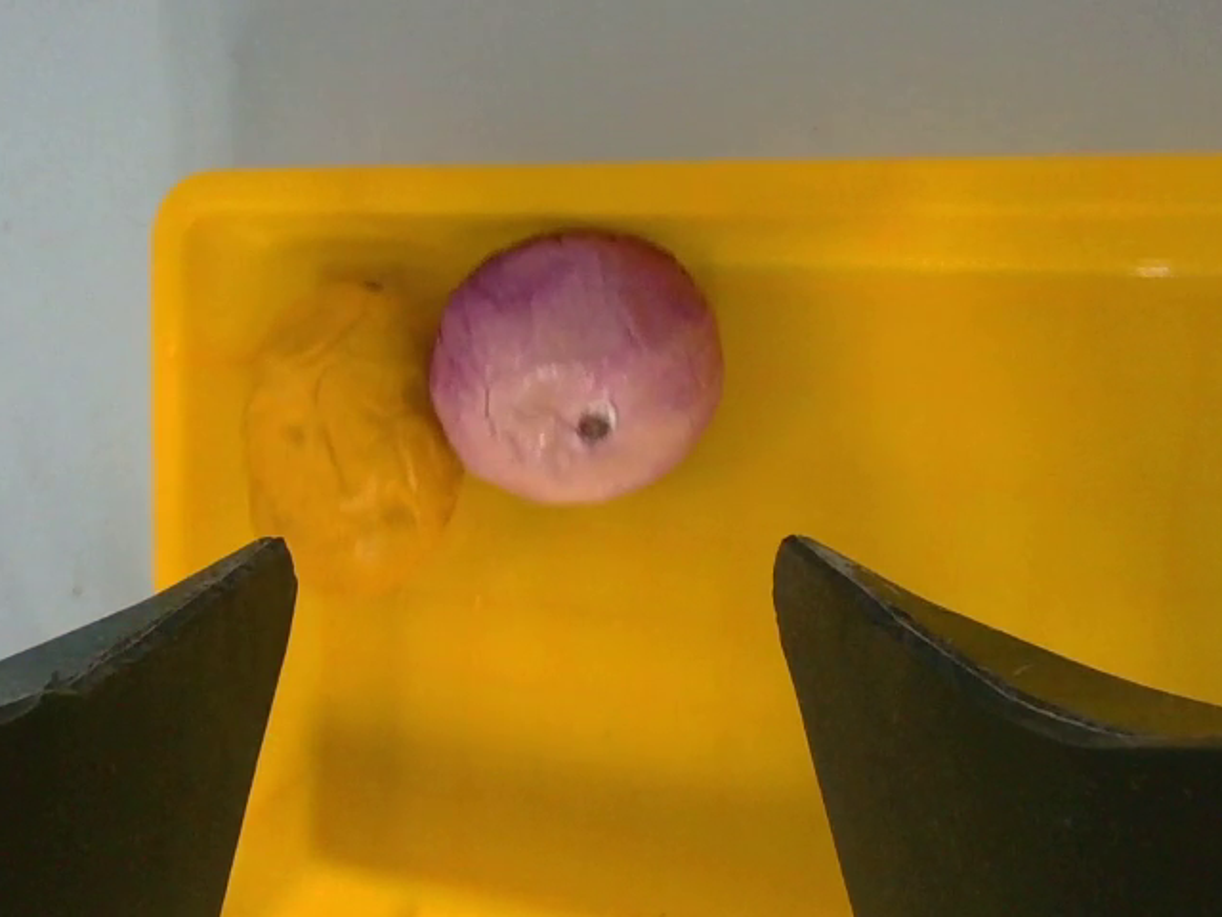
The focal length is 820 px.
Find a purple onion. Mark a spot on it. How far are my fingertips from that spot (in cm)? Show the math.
Where the fingertips would meet: at (532, 556), depth ≈ 14.9 cm
Purple onion: at (577, 352), depth ≈ 18.7 cm
Ahead = object depth − fingertip depth = 18.7 − 14.9 = 3.8 cm
Right of the fingertips ≈ 1.0 cm
Down from the fingertips ≈ -4.2 cm
Total distance = √(ahead² + right² + down²) = √(3.8² + 1.0² + (-4.2)²) = 5.8 cm
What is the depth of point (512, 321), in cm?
19.0
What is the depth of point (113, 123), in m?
0.294
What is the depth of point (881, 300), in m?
0.226
